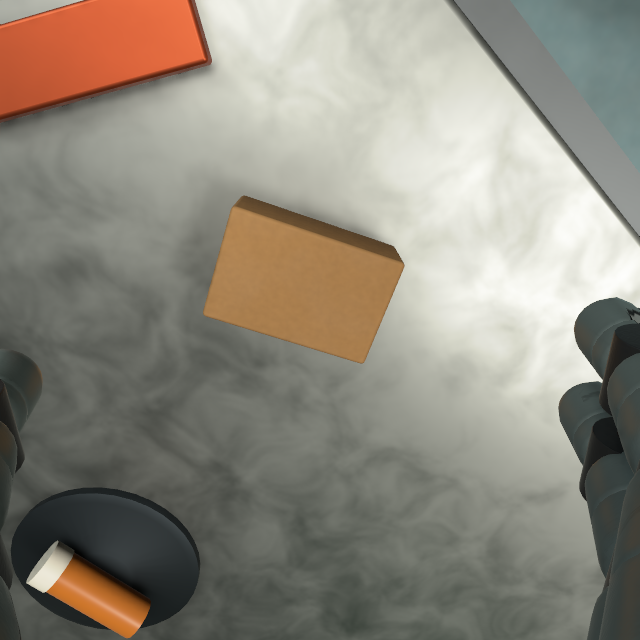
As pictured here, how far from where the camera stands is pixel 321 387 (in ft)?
1.399

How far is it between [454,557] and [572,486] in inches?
5.26

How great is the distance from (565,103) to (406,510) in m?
0.365

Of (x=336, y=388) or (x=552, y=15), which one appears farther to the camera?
(x=552, y=15)

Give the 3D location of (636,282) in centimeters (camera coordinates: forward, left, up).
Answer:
(39.3, -24.7, 2.9)

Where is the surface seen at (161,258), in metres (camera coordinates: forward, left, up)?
(0.383, 0.120, 0.047)

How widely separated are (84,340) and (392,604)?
404 mm

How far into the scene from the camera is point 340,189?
364 millimetres

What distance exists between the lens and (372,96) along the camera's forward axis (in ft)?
1.119

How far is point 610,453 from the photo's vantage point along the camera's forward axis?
104mm

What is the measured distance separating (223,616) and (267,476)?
19.0 cm

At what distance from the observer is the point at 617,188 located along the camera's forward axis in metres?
0.366

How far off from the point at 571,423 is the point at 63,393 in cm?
41.4

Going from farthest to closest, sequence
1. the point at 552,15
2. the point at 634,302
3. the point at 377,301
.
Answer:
the point at 552,15 > the point at 634,302 > the point at 377,301

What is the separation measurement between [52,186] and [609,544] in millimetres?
390

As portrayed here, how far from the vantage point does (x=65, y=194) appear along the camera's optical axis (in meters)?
0.364

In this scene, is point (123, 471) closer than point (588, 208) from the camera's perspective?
No

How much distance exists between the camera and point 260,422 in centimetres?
43.9

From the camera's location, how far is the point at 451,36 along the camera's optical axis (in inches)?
12.90

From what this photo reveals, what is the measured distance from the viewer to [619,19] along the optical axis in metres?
1.040

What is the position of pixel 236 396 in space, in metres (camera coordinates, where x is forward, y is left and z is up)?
(0.429, 0.071, -0.065)

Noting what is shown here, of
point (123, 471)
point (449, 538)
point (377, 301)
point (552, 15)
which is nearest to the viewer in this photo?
point (377, 301)

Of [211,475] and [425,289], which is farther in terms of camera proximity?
[211,475]
